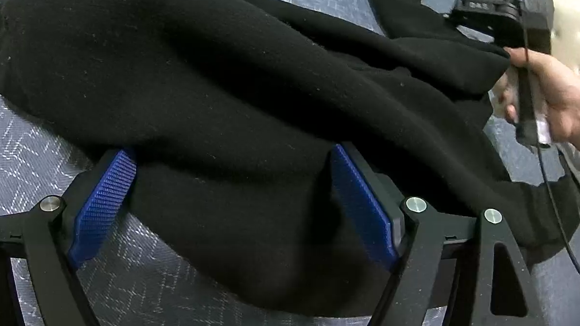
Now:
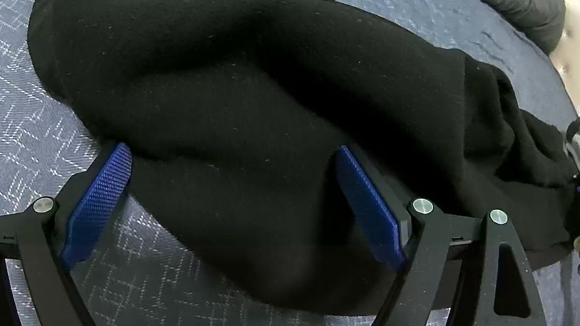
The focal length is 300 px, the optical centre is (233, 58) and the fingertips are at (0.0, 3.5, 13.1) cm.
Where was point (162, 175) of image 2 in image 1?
[160, 185]
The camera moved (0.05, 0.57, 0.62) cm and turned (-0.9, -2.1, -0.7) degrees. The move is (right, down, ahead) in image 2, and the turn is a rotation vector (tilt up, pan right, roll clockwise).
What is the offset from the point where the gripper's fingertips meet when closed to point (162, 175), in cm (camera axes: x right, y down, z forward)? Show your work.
Same point in image 1: (160, 185)
Lens distortion: too large to triangulate
Depth by eye ≈ 11.8 cm
Right of the camera ≈ -3.0 cm
Down from the camera ≈ 5.0 cm
Offset = (right, down, depth) − fingertips = (-3.0, 5.0, 11.8) − (0.0, 3.5, 13.1) = (-3.0, 1.5, -1.3) cm
Between the fingers? maybe
